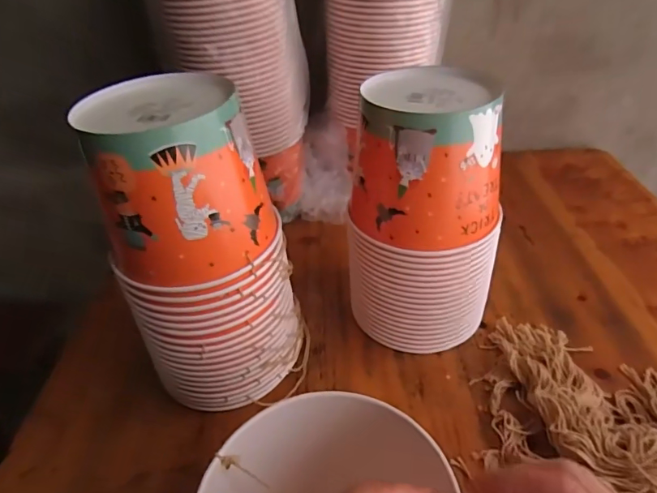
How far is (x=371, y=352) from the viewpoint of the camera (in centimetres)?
54.7

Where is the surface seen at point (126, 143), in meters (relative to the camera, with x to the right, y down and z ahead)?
(-0.141, -0.073, 0.331)

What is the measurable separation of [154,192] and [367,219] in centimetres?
21.0

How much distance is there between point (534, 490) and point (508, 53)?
772mm

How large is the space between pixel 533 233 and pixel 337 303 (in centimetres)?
32.1

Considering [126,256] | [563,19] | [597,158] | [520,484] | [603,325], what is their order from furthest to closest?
[597,158], [563,19], [603,325], [126,256], [520,484]

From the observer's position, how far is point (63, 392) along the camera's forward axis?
499 millimetres

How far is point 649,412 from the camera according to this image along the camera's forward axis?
1.497 feet

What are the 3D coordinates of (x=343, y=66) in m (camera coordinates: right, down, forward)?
(0.021, -0.257, 0.673)

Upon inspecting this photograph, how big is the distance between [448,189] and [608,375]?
276 millimetres

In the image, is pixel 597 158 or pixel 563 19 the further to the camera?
pixel 597 158

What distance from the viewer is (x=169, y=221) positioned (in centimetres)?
36.5

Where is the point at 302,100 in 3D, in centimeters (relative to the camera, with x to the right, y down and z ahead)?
(-3.8, -20.9, 67.2)

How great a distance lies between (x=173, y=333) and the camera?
43.1 centimetres

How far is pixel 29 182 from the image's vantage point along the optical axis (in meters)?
1.316

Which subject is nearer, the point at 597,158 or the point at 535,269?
the point at 535,269

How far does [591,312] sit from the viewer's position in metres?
0.568

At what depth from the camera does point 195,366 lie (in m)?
0.449

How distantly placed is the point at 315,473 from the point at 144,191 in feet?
0.801

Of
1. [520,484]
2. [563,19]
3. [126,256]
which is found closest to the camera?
[520,484]

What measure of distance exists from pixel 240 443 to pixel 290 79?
0.462 meters

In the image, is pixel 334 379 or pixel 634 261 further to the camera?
pixel 634 261

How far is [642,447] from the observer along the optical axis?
15.45 inches
